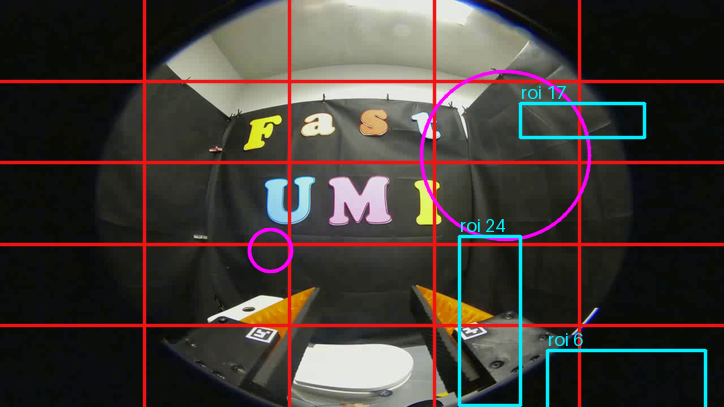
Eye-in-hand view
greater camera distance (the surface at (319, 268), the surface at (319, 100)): the surface at (319, 100)
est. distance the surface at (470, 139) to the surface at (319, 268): 1.65 m
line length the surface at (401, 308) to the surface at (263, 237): 1.01 m
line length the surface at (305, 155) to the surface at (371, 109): 0.78 m
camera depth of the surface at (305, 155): 1.23 m
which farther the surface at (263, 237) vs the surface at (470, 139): the surface at (470, 139)
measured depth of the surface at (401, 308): 0.99 m
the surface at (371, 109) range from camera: 1.43 m
